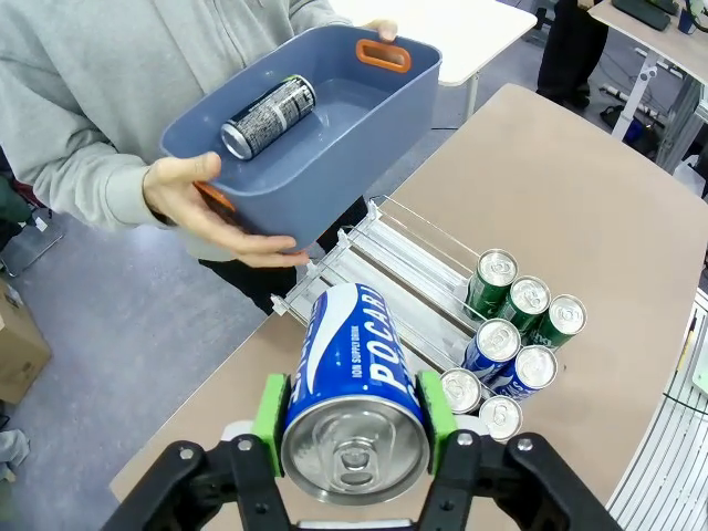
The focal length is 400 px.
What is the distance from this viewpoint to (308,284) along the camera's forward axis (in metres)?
0.628

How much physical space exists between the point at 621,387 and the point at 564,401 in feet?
0.352

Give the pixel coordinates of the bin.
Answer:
(365,111)

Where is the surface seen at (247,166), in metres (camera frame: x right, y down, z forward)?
(-0.134, -0.125, 0.469)

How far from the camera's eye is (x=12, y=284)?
69.55 inches

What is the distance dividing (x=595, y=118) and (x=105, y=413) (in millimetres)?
3048

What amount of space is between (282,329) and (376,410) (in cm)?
50.9

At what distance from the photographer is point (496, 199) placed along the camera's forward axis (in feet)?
2.265

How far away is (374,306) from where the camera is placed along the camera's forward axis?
18.4 centimetres

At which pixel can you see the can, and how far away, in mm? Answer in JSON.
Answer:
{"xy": [356, 382], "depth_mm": 118}

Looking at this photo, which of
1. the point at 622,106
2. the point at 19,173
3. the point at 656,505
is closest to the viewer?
the point at 19,173

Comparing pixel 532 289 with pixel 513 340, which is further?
pixel 532 289

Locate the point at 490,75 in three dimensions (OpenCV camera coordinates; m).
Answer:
(0.861, -1.230, 2.248)

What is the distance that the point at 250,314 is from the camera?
1582mm

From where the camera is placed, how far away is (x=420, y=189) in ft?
2.337

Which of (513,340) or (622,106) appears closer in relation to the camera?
(513,340)

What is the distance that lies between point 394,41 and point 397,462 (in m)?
0.486

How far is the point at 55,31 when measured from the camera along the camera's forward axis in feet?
0.950

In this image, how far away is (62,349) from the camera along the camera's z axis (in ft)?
5.062
